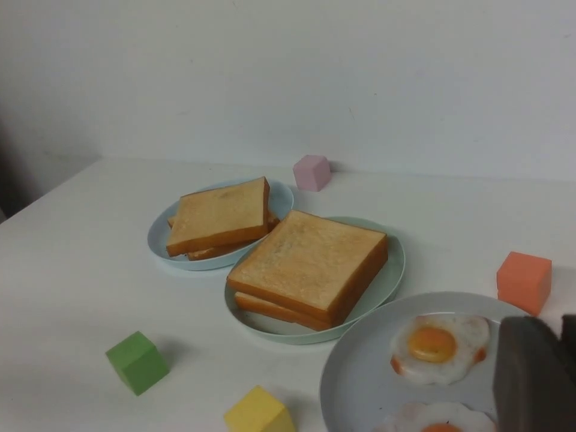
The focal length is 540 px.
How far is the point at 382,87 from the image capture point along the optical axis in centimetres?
63.5

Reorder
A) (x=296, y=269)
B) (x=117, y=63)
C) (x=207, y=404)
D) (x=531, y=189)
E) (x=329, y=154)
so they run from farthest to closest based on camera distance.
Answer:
(x=117, y=63)
(x=329, y=154)
(x=531, y=189)
(x=296, y=269)
(x=207, y=404)

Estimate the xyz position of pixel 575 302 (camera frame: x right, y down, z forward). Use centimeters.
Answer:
(24.4, 7.3, 44.6)

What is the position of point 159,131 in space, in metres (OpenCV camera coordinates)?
(-0.202, -0.133, 0.885)

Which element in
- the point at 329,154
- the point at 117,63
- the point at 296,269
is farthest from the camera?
the point at 117,63

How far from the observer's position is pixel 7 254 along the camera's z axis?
79.3 cm

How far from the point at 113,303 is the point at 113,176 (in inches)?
14.45

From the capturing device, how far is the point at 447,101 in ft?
1.982

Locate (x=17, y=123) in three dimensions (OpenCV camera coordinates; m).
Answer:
(-0.503, -0.172, 1.070)

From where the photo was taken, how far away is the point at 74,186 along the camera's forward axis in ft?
3.084

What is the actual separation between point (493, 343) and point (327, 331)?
5.43 inches

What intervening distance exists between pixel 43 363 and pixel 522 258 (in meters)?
0.474

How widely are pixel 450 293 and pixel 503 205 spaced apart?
0.171m

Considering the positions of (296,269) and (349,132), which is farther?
(349,132)

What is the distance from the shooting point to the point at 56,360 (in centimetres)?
56.6

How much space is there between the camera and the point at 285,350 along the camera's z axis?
490 millimetres

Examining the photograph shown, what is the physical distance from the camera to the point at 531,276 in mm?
435

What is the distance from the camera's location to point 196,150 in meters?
0.869

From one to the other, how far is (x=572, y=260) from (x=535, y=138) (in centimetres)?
15.5

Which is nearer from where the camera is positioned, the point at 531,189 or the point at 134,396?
the point at 134,396

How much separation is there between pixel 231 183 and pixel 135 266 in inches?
6.81

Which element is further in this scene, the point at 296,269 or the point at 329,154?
the point at 329,154

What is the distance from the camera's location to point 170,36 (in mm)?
749
